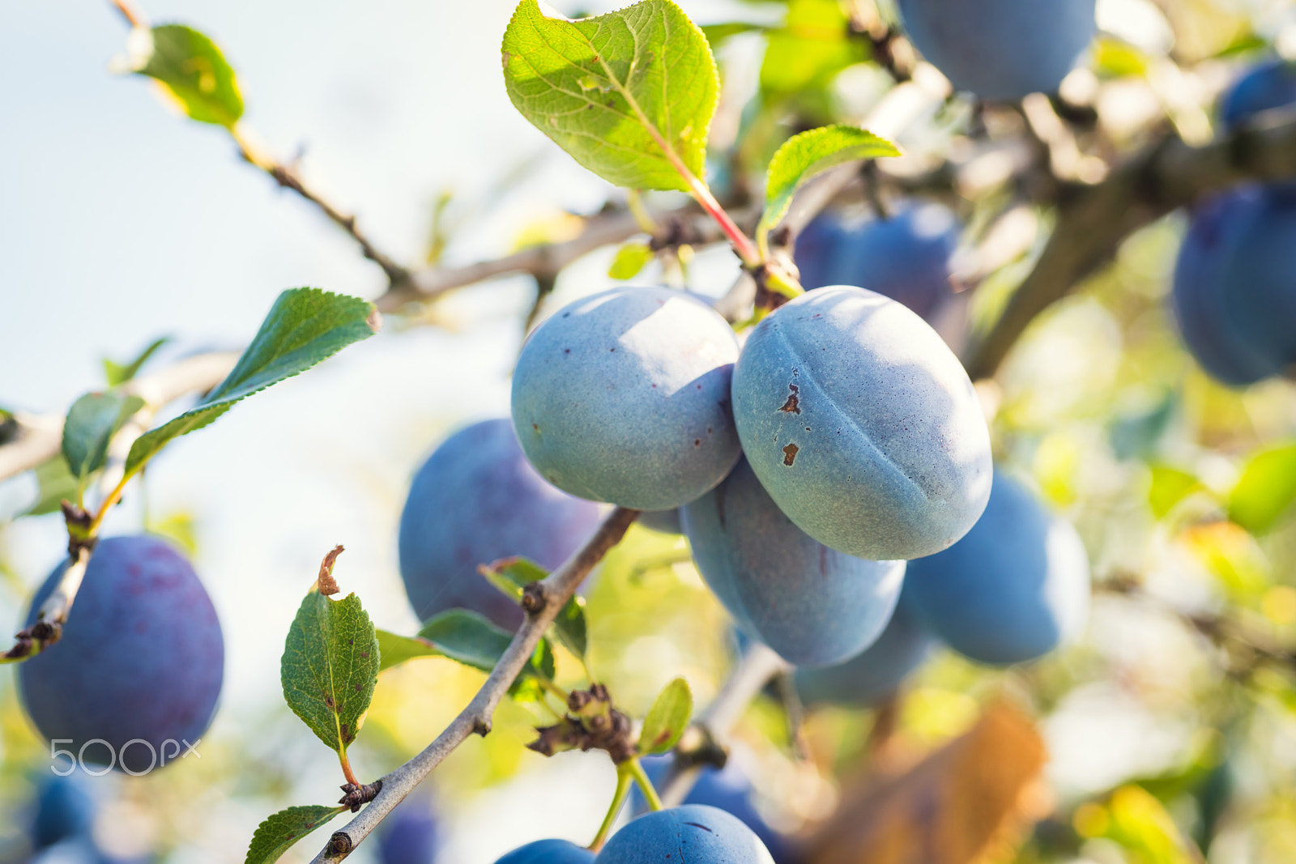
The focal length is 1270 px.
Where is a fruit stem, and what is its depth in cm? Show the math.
Position in the image: (613, 807)
Edges: (595, 851), (628, 763)
Apparent size = √((628 - 595)² + (851 - 763)²) = 94 px
Real size ≈ 1.6 cm
Distance = focal length × real size / apparent size = 1270 × 1.6 / 94 = 21.6 cm
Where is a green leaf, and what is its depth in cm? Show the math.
Position in the image: (271, 358)
Edges: (126, 464), (356, 298)
Apparent size = √((356 - 126)² + (464 - 298)²) = 284 px
Real size ≈ 4.6 cm
Distance = focal length × real size / apparent size = 1270 × 4.6 / 284 = 20.6 cm
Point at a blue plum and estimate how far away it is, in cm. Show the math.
Position in the image: (863, 425)
Edges: (775, 311), (952, 542)
Apparent size = √((952 - 775)² + (542 - 311)²) = 291 px
Real size ≈ 4.0 cm
Distance = focal length × real size / apparent size = 1270 × 4.0 / 291 = 17.5 cm
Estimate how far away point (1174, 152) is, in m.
0.314
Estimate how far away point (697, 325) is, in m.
0.190
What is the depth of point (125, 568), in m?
0.236
